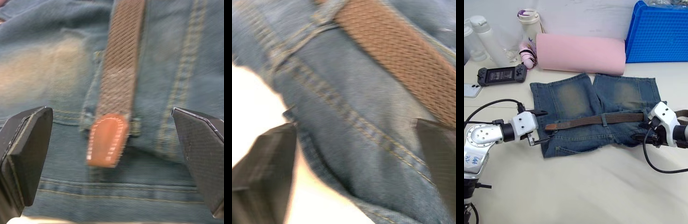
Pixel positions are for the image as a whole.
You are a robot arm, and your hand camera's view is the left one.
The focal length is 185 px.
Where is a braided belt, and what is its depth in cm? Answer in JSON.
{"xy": [118, 79], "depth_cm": 14.1}
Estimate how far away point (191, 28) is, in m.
0.147
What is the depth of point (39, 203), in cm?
13.9
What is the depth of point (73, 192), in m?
0.136
